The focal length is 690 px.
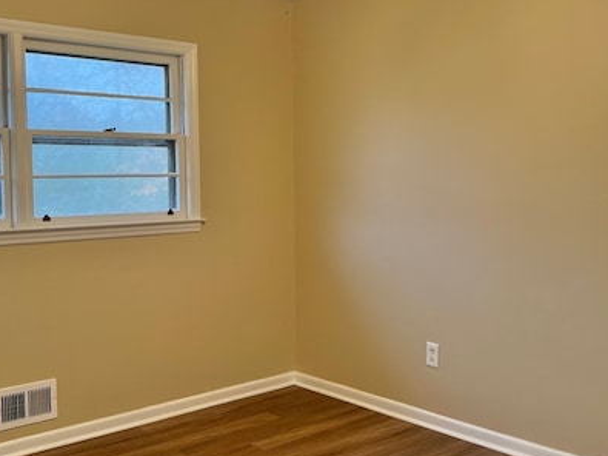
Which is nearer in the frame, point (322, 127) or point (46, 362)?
point (46, 362)

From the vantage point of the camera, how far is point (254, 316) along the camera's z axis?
4274mm

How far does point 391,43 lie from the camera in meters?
3.71

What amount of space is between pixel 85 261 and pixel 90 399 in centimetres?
72

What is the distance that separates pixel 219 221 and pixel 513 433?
1.97m

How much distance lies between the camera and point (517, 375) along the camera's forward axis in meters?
3.26

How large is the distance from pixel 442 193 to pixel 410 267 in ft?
1.49

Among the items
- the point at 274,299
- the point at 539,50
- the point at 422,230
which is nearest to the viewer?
the point at 539,50

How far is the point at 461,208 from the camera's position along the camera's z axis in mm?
3447

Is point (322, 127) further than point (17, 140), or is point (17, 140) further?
point (322, 127)

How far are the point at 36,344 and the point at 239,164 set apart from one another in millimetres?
1496

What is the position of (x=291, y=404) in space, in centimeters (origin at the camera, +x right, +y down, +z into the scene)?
(-7, 103, 408)

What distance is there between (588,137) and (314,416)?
2.07 meters

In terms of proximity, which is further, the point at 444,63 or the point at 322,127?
the point at 322,127

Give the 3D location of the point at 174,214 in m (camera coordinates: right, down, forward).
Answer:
(-0.72, -0.07, 3.91)

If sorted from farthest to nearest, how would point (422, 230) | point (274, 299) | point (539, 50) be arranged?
point (274, 299) > point (422, 230) > point (539, 50)

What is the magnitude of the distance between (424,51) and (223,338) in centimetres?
199

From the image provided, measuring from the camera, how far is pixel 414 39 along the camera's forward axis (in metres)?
3.59

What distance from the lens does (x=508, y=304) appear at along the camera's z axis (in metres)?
3.28

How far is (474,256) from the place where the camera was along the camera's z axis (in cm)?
340

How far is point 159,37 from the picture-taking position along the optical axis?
375cm

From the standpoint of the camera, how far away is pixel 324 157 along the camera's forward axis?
165 inches

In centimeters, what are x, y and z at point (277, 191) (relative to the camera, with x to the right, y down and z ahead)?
(-16, -23, 436)
